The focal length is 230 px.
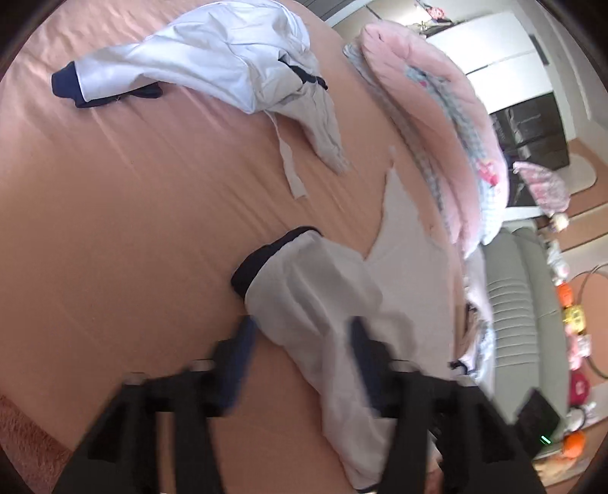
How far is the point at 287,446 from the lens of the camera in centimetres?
11.9

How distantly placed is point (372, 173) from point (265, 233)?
0.809 feet

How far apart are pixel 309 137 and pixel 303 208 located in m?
0.094

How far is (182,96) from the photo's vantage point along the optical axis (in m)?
0.132

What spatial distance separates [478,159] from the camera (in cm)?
58.2

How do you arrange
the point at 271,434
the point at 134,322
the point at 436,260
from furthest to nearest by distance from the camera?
the point at 436,260 → the point at 271,434 → the point at 134,322

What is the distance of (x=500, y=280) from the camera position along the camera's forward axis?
102.5 centimetres

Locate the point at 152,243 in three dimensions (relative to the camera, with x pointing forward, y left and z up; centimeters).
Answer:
(10.4, 7.6, 0.9)

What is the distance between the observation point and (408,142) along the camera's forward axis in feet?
2.197

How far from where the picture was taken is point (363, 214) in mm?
263

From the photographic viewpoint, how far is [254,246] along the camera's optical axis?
14.8cm

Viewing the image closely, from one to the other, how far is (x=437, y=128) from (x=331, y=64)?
38.0 cm

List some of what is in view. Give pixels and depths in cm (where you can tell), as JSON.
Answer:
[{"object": "peach bedsheet", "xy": [133, 227], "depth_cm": 9.8}, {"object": "sleeve", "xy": [315, 288]}]

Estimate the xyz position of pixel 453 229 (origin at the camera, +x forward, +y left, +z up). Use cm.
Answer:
(74.1, -58.1, 11.5)

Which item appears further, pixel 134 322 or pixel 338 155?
pixel 338 155

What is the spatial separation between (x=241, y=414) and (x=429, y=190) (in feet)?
2.635

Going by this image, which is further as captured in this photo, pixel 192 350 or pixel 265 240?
pixel 265 240

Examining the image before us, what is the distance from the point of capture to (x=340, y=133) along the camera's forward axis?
292 millimetres
